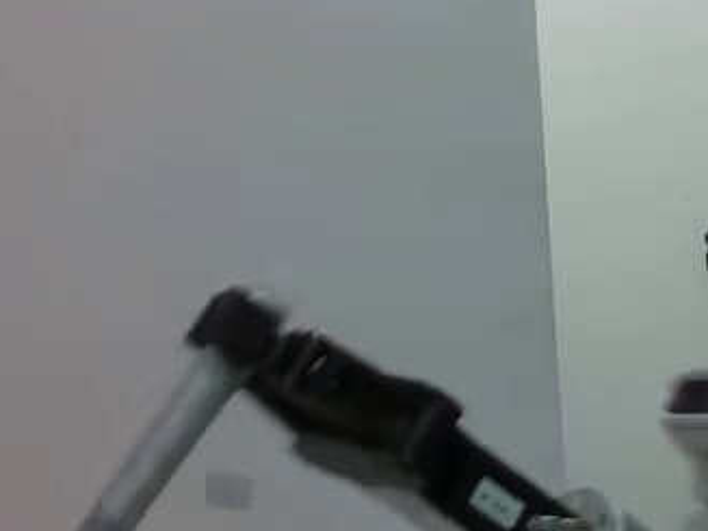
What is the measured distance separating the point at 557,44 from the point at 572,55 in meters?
0.038

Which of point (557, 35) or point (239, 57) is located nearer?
point (239, 57)

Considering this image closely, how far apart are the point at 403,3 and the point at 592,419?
1813 mm

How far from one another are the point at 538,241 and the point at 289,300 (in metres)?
0.158

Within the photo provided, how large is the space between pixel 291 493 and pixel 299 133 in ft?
0.735

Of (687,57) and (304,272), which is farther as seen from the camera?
(687,57)

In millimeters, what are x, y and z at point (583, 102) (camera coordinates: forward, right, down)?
(2591, 454, -322)

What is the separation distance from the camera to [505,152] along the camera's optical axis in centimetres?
81.2

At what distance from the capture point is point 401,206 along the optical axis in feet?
2.684

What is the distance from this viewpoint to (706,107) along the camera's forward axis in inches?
100.12

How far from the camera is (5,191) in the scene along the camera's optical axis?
863mm

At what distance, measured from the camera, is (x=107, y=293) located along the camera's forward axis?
2.768ft

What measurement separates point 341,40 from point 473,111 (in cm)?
9.7

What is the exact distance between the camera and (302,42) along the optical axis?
84.3 centimetres

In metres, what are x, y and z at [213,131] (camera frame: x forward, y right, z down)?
(0.846, -0.089, -0.085)

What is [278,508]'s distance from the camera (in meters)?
0.805

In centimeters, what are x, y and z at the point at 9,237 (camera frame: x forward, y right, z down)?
(85.9, -21.8, -1.8)

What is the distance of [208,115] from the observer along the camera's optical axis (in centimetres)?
84.7

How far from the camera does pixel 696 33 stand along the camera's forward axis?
256.3 centimetres

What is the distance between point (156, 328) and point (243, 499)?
12.1cm

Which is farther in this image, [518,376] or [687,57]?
[687,57]
